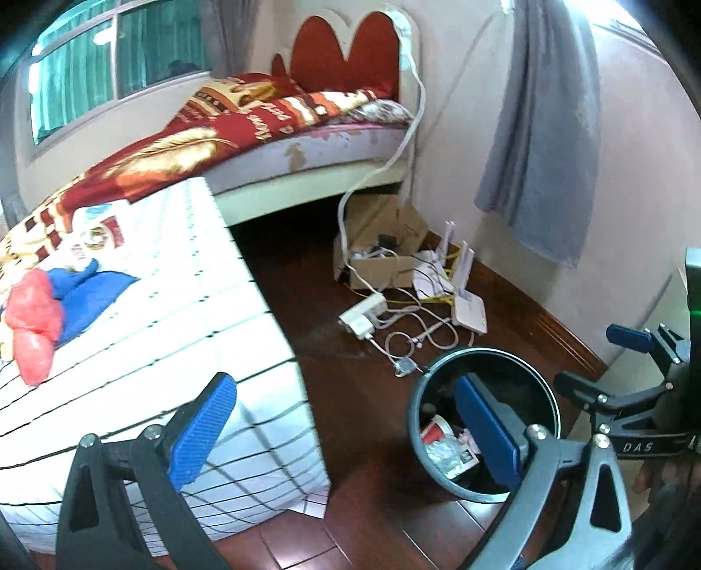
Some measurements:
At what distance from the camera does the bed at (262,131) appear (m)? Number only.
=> 0.538
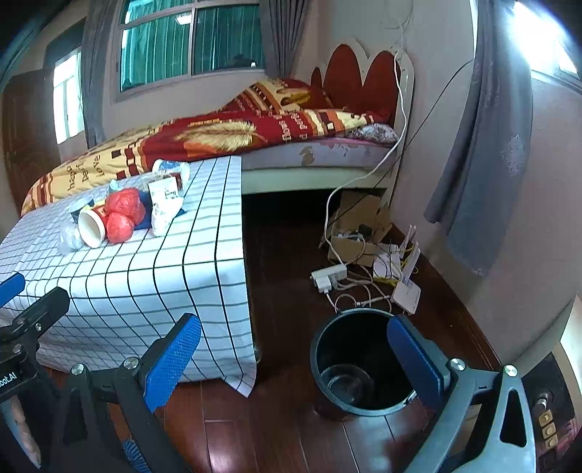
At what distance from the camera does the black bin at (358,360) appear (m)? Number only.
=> 0.563
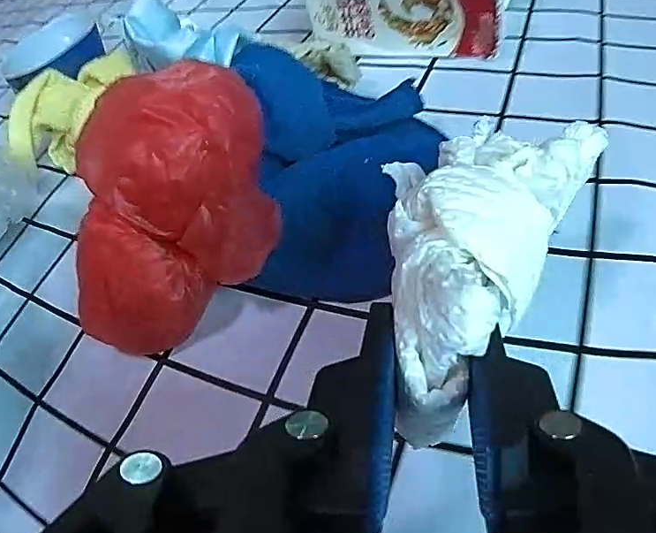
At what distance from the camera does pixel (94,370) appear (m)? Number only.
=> 0.196
